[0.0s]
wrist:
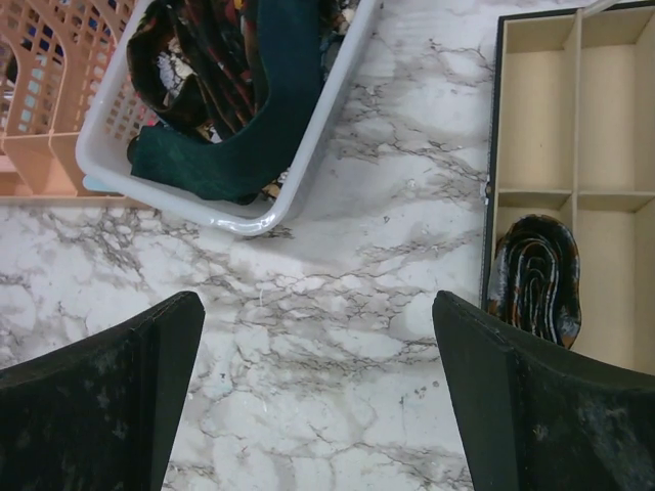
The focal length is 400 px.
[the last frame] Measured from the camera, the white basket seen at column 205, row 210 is 0.357 meters away.
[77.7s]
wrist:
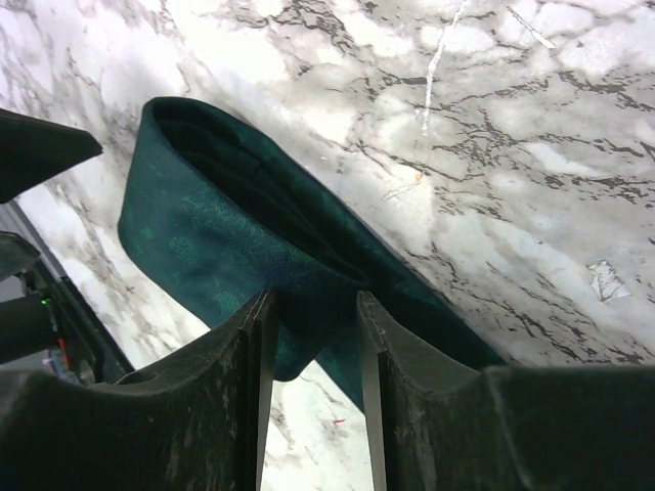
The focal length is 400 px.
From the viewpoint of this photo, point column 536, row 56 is 0.112 meters away.
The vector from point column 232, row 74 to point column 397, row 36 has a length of 0.089 meters.
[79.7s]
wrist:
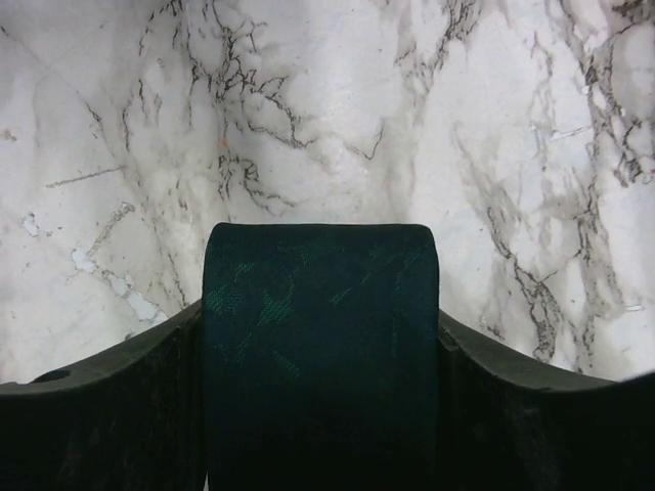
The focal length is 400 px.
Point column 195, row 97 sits 0.160 meters from the camera.
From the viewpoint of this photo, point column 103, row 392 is 0.066 meters away.
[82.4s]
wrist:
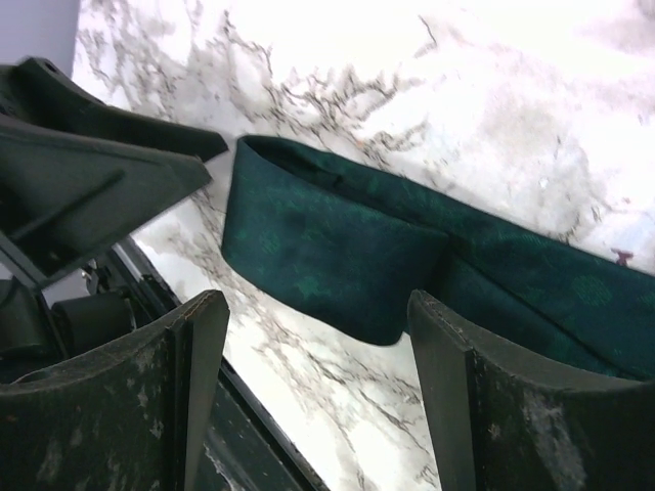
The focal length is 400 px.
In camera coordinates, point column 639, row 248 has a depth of 0.141 meters.
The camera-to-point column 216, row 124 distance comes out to 0.285 meters.
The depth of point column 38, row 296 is 0.325 meters.
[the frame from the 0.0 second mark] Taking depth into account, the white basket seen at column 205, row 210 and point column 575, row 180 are 0.314 meters apart.
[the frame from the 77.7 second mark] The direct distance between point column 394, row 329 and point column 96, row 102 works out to 0.290 meters.
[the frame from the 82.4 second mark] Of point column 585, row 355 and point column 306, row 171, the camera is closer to point column 585, row 355.
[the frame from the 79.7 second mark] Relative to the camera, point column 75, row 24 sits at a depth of 0.162 meters.
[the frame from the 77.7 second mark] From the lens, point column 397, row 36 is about 0.136 meters away.
